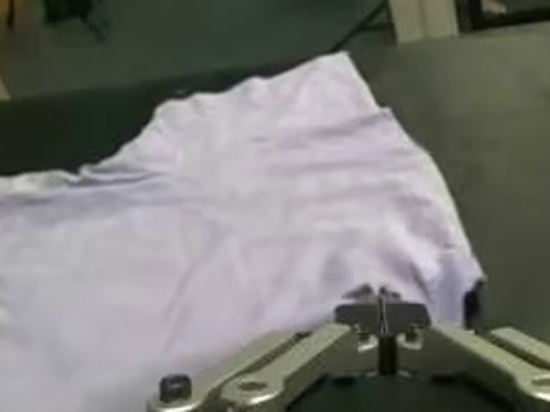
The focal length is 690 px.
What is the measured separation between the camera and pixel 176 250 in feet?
1.239

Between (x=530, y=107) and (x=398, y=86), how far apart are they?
9.6cm

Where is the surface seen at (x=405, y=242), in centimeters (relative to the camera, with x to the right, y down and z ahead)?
(6.3, 1.7, 32.7)

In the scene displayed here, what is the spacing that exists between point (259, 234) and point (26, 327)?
123 millimetres

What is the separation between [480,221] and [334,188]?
87 mm

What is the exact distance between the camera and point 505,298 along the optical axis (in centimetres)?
29.1

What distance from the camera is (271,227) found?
373 millimetres

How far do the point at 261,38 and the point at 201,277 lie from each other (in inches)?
101.84

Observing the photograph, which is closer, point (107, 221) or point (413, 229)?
point (413, 229)

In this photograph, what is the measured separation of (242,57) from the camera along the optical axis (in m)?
2.716

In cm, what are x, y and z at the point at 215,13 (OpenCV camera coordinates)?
(-27.3, -90.9, 320.8)

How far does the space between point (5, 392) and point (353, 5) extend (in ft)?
9.144

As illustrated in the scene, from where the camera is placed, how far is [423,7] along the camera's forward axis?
1.192 m

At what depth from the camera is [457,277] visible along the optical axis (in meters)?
0.293

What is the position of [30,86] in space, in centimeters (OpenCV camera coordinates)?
(-103.1, -51.5, 299.5)

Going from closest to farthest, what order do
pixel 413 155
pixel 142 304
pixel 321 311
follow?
pixel 321 311, pixel 142 304, pixel 413 155

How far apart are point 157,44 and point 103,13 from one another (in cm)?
71.6

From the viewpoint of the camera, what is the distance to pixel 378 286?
0.313 m

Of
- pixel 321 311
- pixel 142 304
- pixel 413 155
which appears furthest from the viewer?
pixel 413 155

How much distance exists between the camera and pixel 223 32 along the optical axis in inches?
118.38

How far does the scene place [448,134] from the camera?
1.324 ft

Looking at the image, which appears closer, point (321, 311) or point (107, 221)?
point (321, 311)
